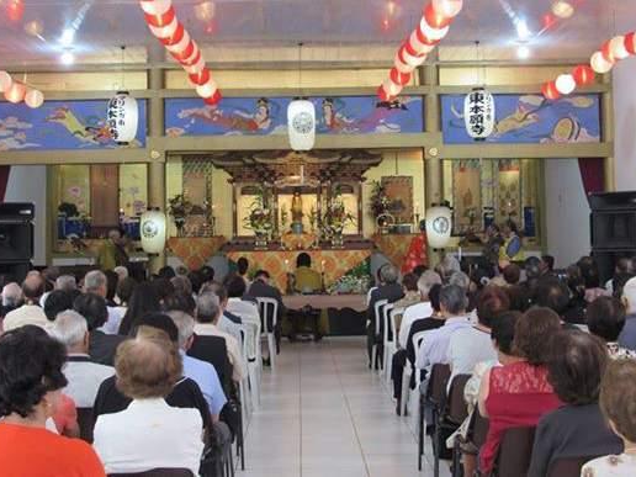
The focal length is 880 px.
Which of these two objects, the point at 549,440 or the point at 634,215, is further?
the point at 634,215

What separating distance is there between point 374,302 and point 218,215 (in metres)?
6.72

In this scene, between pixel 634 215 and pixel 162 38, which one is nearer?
pixel 162 38

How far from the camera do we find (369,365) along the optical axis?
353 inches

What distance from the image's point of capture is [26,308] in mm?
5244

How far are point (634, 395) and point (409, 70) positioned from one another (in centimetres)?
777

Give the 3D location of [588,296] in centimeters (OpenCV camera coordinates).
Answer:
(204, 44, 662)

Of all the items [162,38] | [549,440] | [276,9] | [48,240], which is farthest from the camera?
[48,240]

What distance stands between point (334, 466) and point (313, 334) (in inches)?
244

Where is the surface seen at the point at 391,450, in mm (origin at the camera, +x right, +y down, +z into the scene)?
(458, 1323, 5477)

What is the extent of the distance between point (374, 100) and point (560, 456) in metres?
9.62

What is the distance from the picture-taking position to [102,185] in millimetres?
14979

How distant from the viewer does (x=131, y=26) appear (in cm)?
1086

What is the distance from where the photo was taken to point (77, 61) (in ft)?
39.4

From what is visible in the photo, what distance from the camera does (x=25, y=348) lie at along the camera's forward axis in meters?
2.26

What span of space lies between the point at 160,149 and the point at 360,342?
12.1 feet

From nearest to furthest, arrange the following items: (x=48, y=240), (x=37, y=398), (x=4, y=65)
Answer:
(x=37, y=398) < (x=4, y=65) < (x=48, y=240)

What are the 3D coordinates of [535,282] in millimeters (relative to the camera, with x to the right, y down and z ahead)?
(1405, 287, 5670)

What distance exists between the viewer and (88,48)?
11.8 metres

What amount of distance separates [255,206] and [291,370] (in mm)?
6155

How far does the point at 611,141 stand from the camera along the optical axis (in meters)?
11.9

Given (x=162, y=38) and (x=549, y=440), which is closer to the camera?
(x=549, y=440)

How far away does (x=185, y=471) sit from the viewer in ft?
8.87
